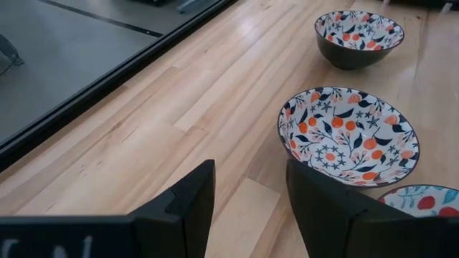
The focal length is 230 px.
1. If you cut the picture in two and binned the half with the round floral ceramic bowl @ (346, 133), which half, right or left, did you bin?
Right
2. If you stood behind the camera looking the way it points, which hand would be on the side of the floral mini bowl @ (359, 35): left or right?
Right
